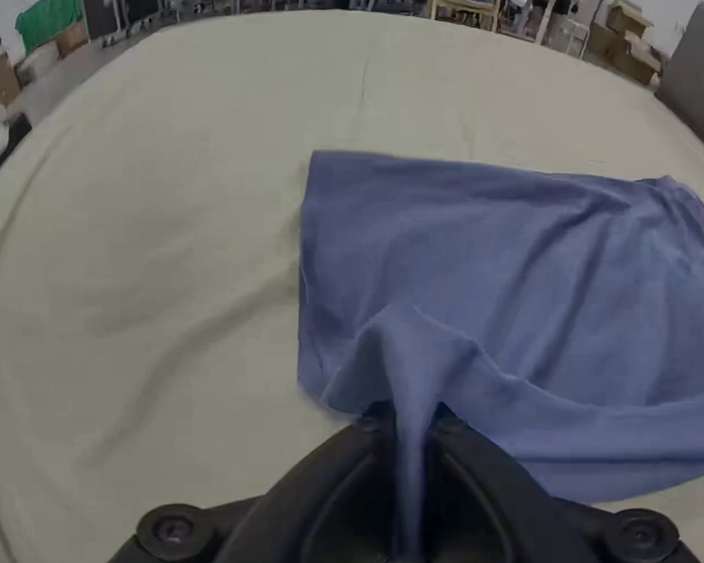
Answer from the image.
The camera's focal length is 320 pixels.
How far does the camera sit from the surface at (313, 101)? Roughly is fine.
Depth: 17 inches.
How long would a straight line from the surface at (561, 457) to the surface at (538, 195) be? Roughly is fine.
approx 11 inches
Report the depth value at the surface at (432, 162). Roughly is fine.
The depth is 12 inches.
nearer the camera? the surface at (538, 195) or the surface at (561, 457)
It looks like the surface at (561, 457) is nearer.
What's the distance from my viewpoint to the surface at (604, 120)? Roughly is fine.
Depth: 18 inches.
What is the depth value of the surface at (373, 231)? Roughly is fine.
11 inches from the camera.
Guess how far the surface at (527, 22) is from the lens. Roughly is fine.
That's 91 inches.
